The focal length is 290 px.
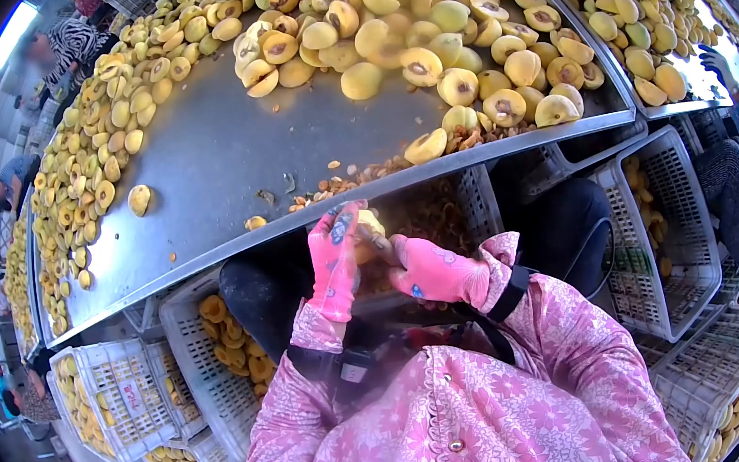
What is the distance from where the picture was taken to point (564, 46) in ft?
1.091

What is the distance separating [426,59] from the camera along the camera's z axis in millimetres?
373

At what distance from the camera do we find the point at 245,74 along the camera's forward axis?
1.460 ft

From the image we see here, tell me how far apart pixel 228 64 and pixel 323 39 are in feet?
1.002

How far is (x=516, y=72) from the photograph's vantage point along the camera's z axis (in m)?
0.363

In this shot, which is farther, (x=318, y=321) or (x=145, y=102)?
(x=145, y=102)

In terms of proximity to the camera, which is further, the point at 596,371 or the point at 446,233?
the point at 446,233

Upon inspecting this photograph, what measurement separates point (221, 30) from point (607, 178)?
1.035 metres

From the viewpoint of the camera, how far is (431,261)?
0.295 metres

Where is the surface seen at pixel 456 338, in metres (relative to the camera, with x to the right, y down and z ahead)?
(0.112, 0.140, 0.346)

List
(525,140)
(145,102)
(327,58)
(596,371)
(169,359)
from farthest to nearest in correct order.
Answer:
(169,359) → (145,102) → (327,58) → (525,140) → (596,371)

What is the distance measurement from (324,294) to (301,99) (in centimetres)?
35.7

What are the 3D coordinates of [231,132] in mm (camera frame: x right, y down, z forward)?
(-274, -196, 501)

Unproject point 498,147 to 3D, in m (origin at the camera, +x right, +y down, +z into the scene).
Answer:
(0.167, -0.112, 0.343)

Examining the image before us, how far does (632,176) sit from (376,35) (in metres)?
0.844

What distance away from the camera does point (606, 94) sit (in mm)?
359

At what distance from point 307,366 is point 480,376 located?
0.186m

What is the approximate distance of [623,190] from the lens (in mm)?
489

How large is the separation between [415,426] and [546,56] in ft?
1.849

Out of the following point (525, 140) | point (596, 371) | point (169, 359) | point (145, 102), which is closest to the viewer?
point (596, 371)

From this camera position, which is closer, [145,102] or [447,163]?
[447,163]

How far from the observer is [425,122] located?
1.378ft

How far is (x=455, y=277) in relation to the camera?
28.1 cm
